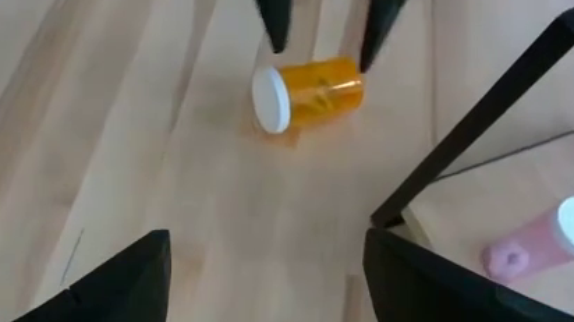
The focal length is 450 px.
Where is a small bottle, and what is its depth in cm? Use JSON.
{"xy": [570, 234], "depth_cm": 19.0}
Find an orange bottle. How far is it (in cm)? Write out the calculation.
Position in the image: (308, 94)
Edge pixels: (254, 102), (362, 89)
Size in the image = √((362 − 254)² + (102 − 89)²) = 109 px
True size ≈ 7.5 cm
Distance from the camera = focal length × true size ÷ size in the image = 450 × 7.5 ÷ 109 = 31.0 cm
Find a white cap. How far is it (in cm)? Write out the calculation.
Position in the image: (268, 88)
Edge pixels: (266, 69), (276, 132)
Size in the image = √((276 − 266)² + (132 − 69)²) = 64 px
True size ≈ 4.2 cm
Distance from the camera = focal length × true size ÷ size in the image = 450 × 4.2 ÷ 64 = 29.5 cm
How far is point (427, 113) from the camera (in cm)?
34.3
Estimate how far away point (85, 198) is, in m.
0.286
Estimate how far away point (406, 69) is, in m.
0.361
